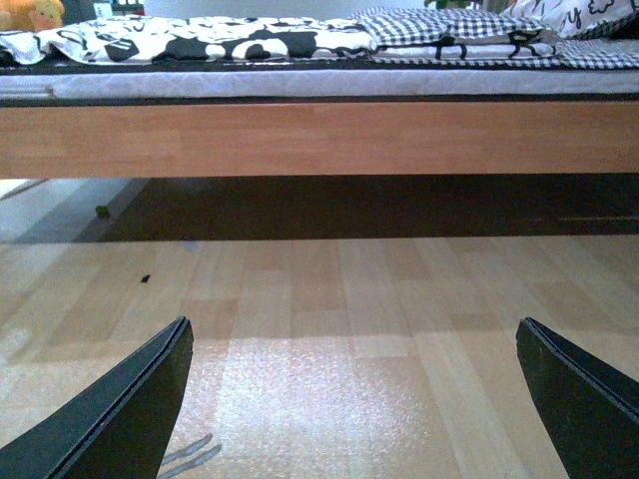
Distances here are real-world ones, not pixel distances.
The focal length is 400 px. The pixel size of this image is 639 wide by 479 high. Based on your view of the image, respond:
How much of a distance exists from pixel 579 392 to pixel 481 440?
0.662m

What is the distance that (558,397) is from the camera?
87 millimetres

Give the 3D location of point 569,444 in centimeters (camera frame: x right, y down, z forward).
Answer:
(5.3, 4.3, 8.4)

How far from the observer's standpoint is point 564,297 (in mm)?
964

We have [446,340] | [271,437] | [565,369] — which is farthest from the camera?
[446,340]

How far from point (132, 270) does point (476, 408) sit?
88.9 cm

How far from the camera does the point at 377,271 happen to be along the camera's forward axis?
1.059m

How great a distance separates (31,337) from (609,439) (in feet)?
3.456

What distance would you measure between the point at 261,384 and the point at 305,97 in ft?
1.986

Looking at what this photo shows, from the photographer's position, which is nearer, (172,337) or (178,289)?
(172,337)

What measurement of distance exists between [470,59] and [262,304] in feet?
2.456

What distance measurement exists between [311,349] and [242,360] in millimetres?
144

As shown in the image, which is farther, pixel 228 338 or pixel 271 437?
pixel 228 338

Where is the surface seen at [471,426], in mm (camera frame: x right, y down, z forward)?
(256, 306, 661)

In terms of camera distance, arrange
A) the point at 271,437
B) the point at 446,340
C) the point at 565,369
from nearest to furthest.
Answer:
the point at 565,369 < the point at 271,437 < the point at 446,340

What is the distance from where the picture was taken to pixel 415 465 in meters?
0.606

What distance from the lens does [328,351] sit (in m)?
0.834

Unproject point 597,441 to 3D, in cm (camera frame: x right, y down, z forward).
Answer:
(5.4, 3.9, 7.7)

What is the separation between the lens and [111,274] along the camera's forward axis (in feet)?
3.432

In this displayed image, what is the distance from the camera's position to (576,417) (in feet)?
0.267

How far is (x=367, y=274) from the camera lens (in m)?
1.051

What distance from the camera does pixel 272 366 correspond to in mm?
799

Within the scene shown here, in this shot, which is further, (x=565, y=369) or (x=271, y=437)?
(x=271, y=437)
